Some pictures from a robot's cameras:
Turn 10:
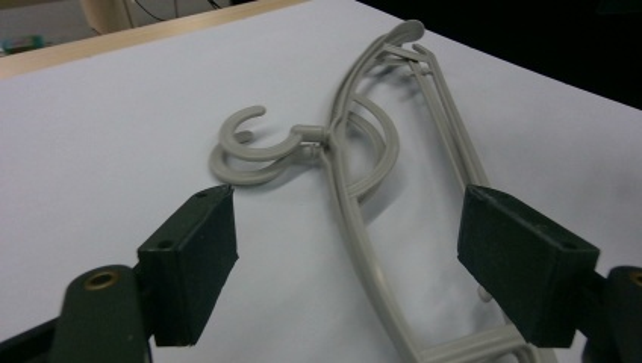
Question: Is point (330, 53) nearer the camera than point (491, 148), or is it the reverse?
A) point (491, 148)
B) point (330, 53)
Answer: A)

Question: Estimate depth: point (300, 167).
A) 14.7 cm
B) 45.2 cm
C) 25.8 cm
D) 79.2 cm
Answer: C)

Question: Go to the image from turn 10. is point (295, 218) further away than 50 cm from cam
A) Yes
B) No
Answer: B)

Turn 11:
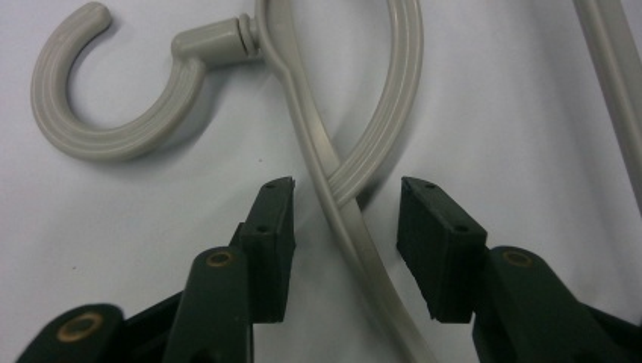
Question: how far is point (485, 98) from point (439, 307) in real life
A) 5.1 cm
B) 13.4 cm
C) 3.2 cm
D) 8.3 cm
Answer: D)

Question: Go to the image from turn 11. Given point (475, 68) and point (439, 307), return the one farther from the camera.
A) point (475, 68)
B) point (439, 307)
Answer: A)

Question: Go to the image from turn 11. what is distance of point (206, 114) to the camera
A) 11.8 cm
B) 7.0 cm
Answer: A)

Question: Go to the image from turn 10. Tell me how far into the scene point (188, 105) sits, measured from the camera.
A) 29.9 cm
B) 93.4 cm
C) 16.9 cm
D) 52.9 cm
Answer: A)

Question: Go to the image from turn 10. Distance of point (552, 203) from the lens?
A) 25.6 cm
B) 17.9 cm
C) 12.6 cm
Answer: A)

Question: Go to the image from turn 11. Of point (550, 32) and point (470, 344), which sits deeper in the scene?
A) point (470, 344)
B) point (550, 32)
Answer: B)

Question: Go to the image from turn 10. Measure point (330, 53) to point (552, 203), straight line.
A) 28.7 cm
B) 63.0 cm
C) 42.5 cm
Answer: A)

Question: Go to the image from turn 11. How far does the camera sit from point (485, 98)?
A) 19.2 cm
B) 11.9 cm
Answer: B)

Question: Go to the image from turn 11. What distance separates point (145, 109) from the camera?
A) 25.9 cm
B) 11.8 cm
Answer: B)

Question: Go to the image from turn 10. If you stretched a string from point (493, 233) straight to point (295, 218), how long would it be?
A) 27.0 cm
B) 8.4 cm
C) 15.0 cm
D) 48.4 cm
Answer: C)

